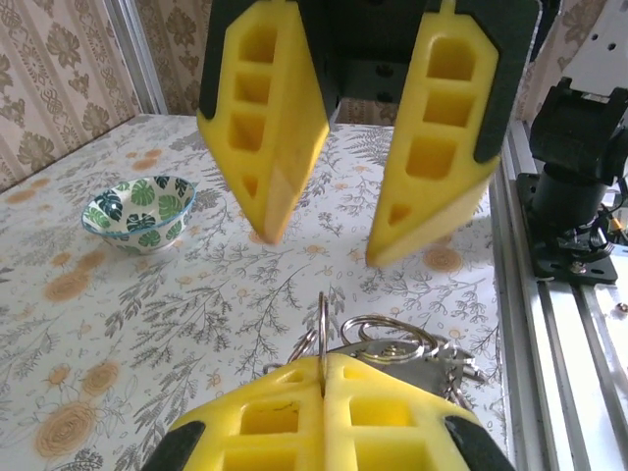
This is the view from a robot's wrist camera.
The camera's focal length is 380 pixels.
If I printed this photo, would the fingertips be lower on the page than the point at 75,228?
yes
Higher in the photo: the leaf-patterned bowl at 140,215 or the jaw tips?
the leaf-patterned bowl at 140,215
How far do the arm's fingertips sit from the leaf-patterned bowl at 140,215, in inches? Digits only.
17.5
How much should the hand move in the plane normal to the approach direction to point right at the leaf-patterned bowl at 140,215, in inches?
left: 8.8, then down: 4.4
